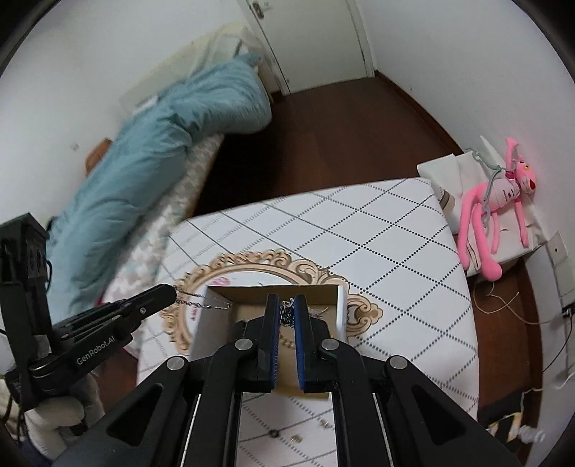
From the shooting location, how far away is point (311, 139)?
1.258 metres

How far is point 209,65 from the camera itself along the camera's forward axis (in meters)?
1.398

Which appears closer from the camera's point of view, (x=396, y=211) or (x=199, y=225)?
(x=396, y=211)

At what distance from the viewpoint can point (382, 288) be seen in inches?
10.74

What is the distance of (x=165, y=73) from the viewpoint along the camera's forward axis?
4.592ft

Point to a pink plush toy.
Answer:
(501, 195)

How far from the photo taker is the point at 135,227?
1.704ft

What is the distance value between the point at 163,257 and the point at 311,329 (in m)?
0.474

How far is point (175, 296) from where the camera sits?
0.185 m

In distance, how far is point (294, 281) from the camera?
1.064ft

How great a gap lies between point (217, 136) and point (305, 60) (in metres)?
1.479

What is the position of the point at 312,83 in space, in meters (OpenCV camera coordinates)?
(0.253, -1.552, 1.732)

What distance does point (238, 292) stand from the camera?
0.934 feet

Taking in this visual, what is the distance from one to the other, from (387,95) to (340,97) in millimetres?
392

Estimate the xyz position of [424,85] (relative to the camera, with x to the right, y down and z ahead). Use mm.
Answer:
(799, -911, 838)

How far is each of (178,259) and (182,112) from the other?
1.673ft

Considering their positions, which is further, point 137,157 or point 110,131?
point 110,131

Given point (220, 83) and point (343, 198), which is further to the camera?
point (220, 83)
